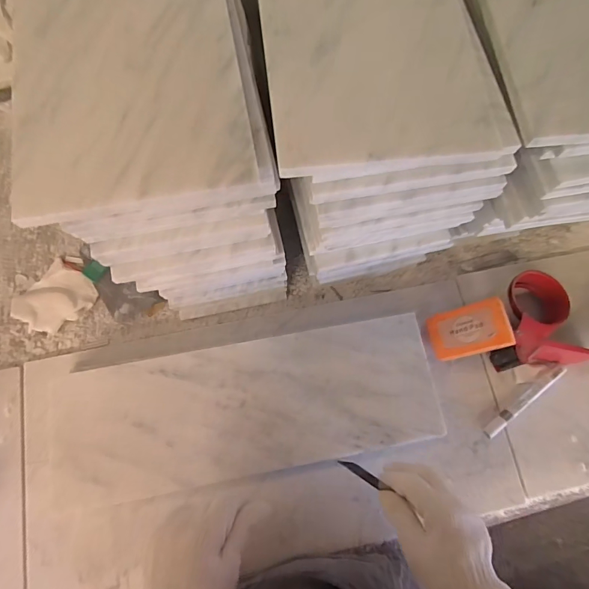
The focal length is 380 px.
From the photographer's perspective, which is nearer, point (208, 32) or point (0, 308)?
point (208, 32)

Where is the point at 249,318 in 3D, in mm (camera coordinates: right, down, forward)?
(-64, 35, 535)

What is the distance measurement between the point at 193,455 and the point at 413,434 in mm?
258

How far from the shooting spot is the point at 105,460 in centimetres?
42.4

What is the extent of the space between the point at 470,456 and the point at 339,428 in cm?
18.9

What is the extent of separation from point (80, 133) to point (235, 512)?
1.064ft

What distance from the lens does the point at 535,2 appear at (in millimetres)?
292

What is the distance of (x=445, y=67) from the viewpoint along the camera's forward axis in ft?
0.891

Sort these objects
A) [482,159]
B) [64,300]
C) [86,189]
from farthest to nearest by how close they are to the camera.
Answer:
[64,300] → [482,159] → [86,189]

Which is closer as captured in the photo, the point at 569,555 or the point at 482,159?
the point at 482,159

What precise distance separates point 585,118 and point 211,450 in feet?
1.505

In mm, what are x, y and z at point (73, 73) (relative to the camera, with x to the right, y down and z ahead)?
(-150, -150, 255)

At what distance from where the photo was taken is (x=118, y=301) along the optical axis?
517 mm

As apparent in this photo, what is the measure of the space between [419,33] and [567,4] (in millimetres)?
121

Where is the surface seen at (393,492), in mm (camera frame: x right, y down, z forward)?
(100, 199, 379)

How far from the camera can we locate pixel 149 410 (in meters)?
0.440

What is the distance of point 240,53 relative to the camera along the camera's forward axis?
0.274 m

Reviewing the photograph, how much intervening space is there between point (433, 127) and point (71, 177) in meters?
0.238

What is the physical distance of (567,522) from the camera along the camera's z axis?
3.584 ft

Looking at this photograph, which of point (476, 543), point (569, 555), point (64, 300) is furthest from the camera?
point (569, 555)

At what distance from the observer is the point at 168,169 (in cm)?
23.6

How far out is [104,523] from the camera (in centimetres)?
45.0
